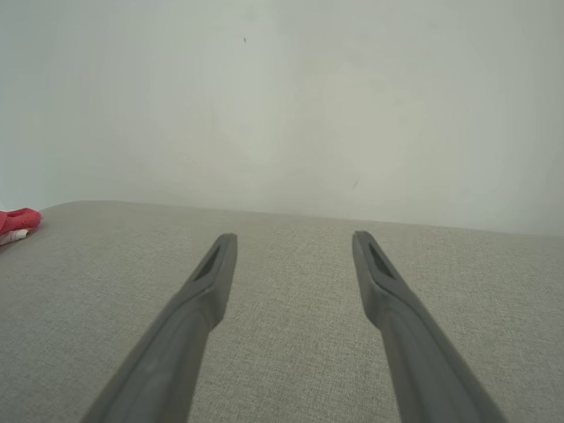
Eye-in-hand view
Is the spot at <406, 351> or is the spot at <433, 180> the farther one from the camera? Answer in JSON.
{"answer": "spot at <433, 180>"}

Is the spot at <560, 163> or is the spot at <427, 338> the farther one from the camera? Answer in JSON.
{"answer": "spot at <560, 163>"}

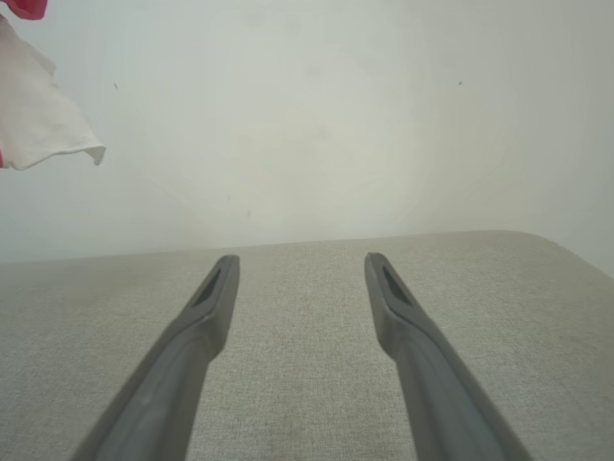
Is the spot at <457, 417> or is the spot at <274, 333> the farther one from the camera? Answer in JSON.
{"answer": "spot at <274, 333>"}

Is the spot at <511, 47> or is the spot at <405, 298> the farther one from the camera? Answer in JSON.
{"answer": "spot at <511, 47>"}

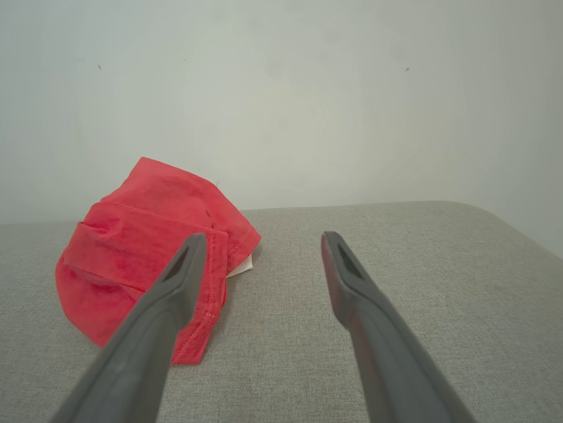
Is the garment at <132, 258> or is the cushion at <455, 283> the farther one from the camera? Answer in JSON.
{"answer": "cushion"}

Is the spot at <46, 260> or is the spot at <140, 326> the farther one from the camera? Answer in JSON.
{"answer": "spot at <46, 260>"}

